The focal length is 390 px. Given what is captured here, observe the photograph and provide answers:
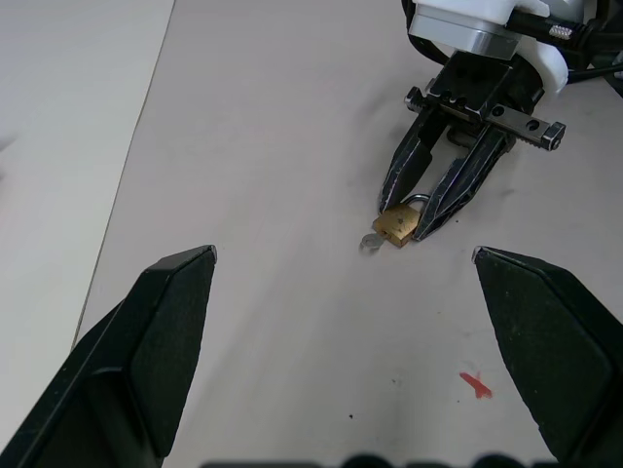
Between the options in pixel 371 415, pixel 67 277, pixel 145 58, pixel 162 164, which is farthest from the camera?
pixel 145 58

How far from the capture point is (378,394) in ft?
0.53

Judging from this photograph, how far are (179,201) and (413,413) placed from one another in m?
0.18

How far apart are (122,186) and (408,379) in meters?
0.22

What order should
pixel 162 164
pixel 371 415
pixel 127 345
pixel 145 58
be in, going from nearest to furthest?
pixel 127 345, pixel 371 415, pixel 162 164, pixel 145 58

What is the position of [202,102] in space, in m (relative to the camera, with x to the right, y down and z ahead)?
(-0.087, -0.107, 0.307)

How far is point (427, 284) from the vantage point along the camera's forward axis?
189 mm

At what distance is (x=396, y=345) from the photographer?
174 mm

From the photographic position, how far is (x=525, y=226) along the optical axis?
7.88 inches

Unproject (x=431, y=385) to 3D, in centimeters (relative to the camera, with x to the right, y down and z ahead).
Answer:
(5.1, 6.3, 16.1)

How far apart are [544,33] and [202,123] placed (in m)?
0.22

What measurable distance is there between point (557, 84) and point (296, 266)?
0.17 metres

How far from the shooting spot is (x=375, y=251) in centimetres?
20.5

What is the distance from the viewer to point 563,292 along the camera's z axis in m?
0.07

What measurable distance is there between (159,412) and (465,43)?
173 mm

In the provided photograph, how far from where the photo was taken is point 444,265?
0.637 ft

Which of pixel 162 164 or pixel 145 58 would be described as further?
pixel 145 58

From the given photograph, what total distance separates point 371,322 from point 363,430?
47mm

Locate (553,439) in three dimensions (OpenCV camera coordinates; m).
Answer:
(0.046, 0.039, 0.072)

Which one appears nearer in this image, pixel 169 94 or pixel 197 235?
pixel 197 235

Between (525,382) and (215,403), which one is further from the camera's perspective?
(215,403)

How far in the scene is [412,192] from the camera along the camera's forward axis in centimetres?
23.0

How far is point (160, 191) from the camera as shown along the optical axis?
252 mm
